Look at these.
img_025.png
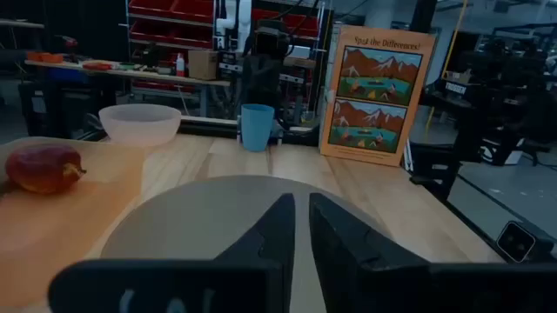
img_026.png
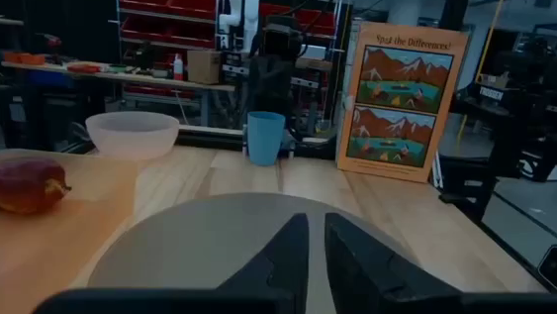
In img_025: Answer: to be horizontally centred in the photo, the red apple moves right.
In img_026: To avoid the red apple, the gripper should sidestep right.
